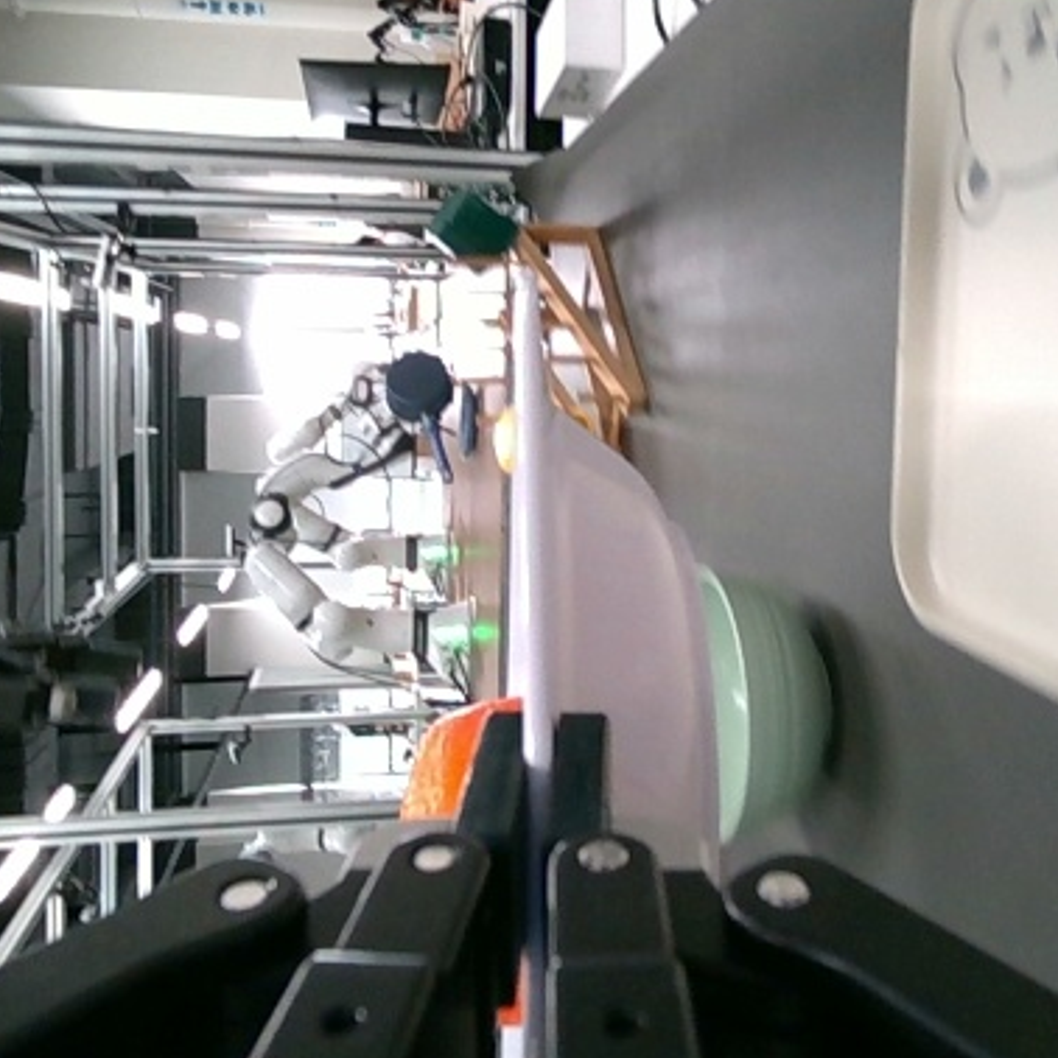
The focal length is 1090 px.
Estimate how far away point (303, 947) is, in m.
0.109
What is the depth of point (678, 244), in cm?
82.6
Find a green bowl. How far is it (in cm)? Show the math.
Location: (771, 684)
Edges: (761, 587), (779, 815)
Span in pixels = sqrt((779 - 761)^2 + (815 - 587)^2) = 229 px
Physical span ≈ 10.9 cm
Depth = focal length * physical span / span in pixels = 1090 * 10.9 / 229 = 51.9 cm
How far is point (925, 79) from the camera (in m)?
0.440
